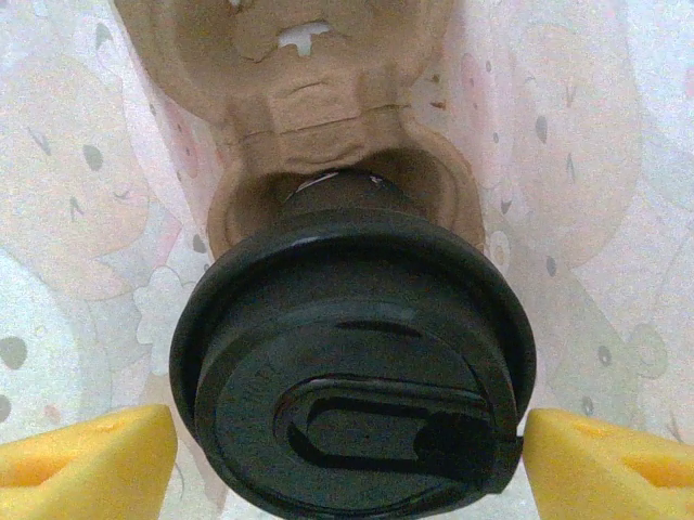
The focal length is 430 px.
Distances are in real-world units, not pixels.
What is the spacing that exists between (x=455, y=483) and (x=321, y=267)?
0.058m

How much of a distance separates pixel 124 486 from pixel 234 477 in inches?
1.02

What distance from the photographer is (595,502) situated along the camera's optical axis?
6.8 cm

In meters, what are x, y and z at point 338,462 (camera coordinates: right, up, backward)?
(-0.002, -0.043, -0.092)

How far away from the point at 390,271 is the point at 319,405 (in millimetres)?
30

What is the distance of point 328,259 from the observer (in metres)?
0.086

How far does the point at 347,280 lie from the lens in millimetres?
81

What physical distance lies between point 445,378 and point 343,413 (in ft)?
0.071

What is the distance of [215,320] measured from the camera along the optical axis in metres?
0.093

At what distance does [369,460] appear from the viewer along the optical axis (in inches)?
3.63

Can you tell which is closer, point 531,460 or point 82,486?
point 82,486

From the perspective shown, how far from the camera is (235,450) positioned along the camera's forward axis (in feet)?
0.300

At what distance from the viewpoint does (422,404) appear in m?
0.084

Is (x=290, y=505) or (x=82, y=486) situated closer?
(x=82, y=486)

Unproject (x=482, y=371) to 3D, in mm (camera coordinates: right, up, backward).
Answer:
(26, -20, -81)

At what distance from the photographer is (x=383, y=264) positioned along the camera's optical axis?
8.5cm
